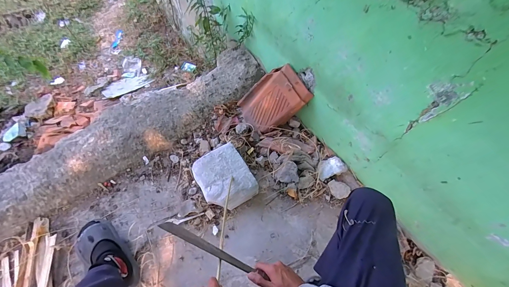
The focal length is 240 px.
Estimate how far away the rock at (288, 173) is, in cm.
101.0
